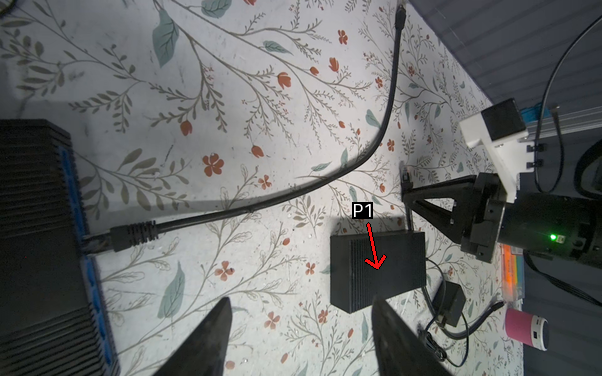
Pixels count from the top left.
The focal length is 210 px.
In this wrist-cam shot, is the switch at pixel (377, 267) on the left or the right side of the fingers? right
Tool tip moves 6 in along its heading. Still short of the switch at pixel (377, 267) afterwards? No
